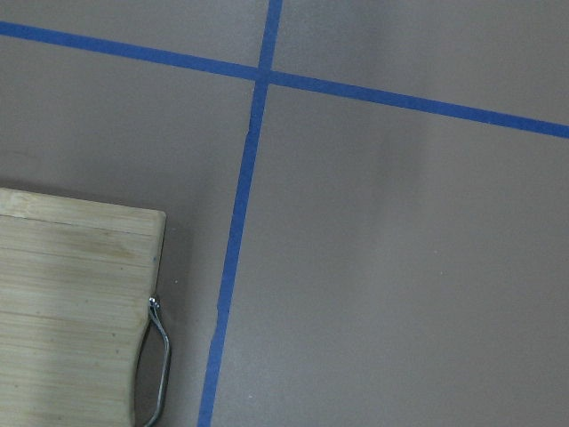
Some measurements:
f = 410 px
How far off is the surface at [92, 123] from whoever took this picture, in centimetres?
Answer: 31.4 cm
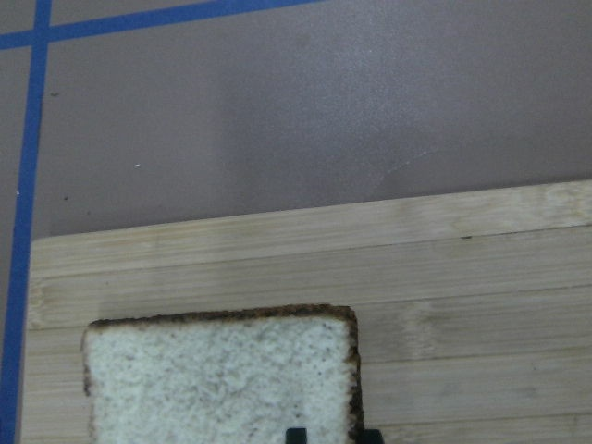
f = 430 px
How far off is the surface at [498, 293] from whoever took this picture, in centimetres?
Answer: 16.9 cm
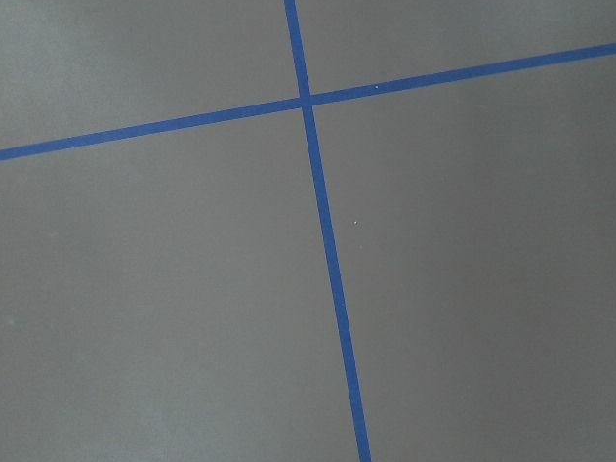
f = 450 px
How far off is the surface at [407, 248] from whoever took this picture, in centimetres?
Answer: 41.1 cm
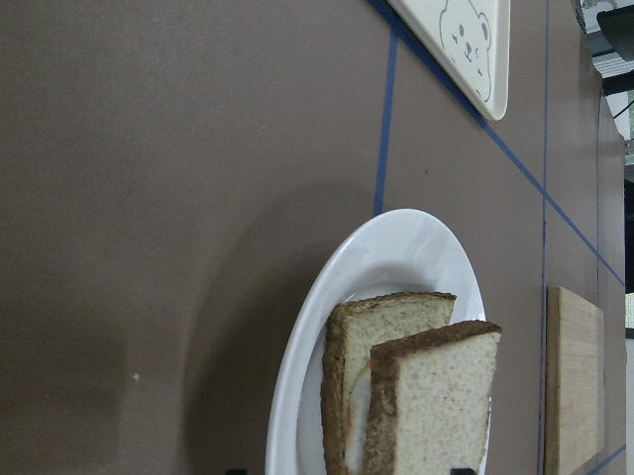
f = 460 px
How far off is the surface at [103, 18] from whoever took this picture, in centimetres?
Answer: 16.4 cm
